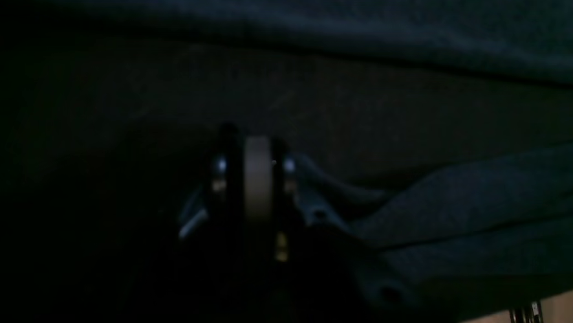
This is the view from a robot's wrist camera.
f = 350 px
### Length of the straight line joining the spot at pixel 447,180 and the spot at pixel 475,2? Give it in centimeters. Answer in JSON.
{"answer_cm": 8.7}

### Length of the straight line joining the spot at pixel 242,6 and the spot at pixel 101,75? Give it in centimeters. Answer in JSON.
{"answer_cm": 5.5}

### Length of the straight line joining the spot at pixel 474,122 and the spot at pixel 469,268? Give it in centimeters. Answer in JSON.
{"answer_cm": 6.5}

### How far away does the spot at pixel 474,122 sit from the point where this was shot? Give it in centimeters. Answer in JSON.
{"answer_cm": 16.4}

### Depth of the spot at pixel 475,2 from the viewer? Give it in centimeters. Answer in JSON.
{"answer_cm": 17.3}

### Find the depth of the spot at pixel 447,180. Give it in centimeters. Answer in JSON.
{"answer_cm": 14.7}

